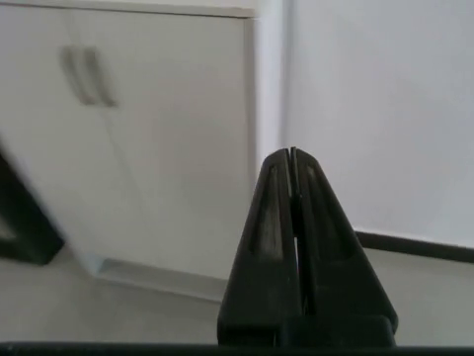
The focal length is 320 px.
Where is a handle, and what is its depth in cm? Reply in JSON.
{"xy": [67, 58], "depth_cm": 56.3}
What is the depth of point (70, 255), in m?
1.106
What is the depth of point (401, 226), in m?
1.042
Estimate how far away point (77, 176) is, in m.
0.797
